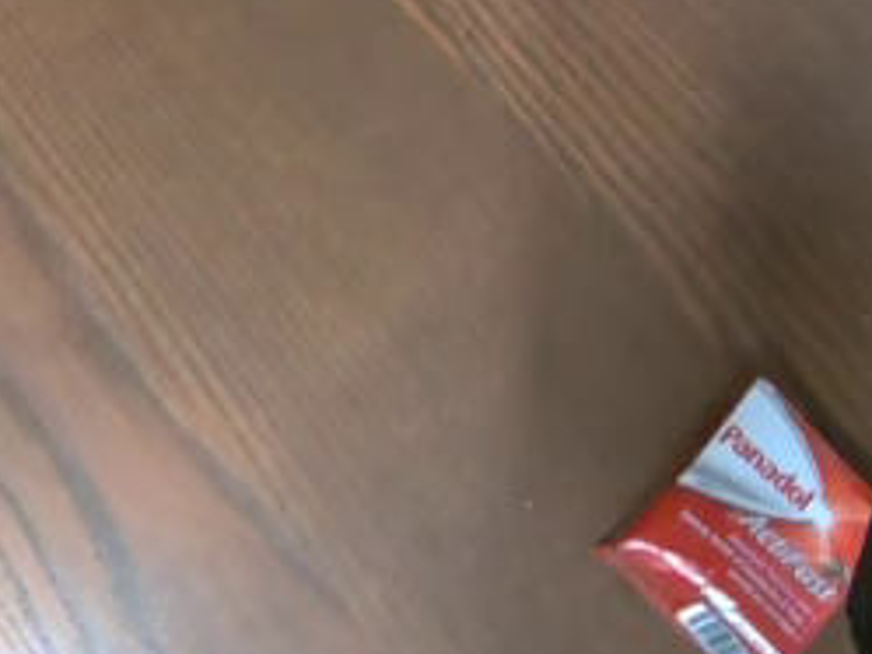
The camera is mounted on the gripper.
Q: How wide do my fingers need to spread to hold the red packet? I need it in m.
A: 0.084
